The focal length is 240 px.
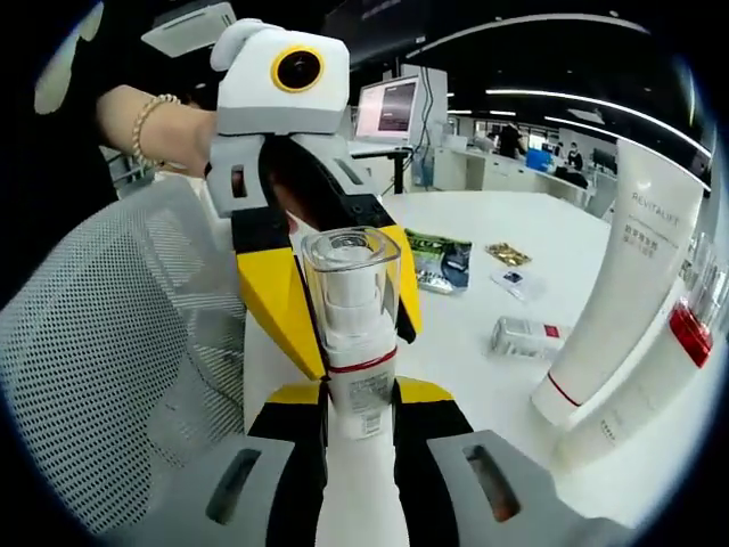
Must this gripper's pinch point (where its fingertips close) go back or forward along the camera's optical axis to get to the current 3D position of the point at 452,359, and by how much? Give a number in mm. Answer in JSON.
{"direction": "forward", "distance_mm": 57}

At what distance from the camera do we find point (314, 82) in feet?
0.315

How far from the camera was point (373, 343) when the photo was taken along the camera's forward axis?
79mm

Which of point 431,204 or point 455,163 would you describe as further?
point 455,163

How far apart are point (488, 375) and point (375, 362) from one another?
0.139 m

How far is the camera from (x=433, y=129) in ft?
11.315

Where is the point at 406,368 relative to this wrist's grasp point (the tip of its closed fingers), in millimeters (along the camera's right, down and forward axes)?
(25, 20, 53)

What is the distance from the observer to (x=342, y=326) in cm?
7.5

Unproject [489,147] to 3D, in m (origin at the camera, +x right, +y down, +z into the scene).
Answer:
(2.280, -2.262, 3.427)

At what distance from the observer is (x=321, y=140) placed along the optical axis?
0.128m

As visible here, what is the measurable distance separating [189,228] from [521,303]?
1.313 ft

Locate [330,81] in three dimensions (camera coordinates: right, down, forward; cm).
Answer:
(-1.7, -10.6, 10.0)

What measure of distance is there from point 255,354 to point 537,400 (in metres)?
0.240

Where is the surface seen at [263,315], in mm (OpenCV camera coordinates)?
(-33, 14, 76)

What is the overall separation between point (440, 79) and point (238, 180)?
5.277m

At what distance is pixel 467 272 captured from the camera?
29.1 centimetres

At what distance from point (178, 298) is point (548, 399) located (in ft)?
1.084

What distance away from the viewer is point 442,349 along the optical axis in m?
0.195

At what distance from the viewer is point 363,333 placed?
76 millimetres

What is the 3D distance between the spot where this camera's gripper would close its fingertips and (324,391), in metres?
0.043

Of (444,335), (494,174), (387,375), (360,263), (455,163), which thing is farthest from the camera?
(455,163)

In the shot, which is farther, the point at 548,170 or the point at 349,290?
the point at 548,170

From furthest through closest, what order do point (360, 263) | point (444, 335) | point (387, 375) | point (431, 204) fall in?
point (431, 204), point (444, 335), point (387, 375), point (360, 263)

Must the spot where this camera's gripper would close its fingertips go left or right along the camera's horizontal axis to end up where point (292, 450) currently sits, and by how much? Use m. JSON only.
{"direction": "left", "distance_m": 0.031}

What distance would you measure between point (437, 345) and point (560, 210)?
32.20 inches

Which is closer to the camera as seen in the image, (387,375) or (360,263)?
(360,263)

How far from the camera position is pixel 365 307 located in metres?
0.073
